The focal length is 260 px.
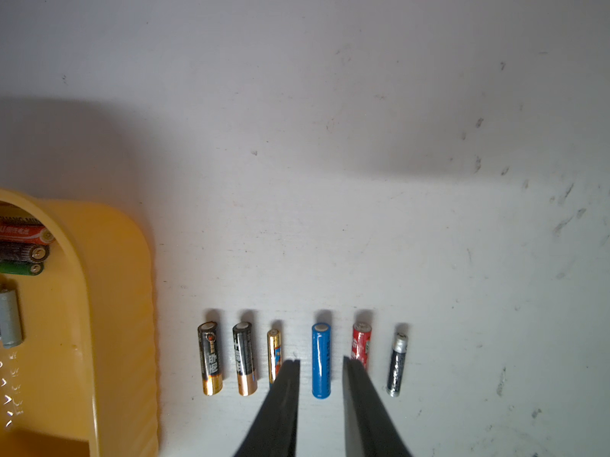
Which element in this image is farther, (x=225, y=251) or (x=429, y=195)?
(x=225, y=251)

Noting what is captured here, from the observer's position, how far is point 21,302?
0.217m

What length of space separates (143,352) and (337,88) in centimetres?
21.8

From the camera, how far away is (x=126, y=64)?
18.4cm

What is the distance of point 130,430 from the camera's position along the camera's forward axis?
175 mm

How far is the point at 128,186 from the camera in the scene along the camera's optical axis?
195mm

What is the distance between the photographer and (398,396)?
7.44 inches

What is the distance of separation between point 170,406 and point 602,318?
0.324 meters

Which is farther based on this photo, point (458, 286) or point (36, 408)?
point (36, 408)

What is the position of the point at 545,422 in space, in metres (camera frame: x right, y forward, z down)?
(0.174, 0.178, 0.131)

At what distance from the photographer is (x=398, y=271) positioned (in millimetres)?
177

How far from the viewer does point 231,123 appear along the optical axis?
180 millimetres

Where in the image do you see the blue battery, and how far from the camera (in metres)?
[321,345], 0.178 metres

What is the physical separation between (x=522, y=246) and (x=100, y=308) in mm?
261

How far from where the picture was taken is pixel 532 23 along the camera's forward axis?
14.9 centimetres

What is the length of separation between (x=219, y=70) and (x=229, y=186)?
2.86 inches

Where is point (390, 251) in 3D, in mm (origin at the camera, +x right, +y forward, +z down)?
(60, 176, 15)

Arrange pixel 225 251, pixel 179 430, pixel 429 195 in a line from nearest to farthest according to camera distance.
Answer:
pixel 429 195 → pixel 225 251 → pixel 179 430
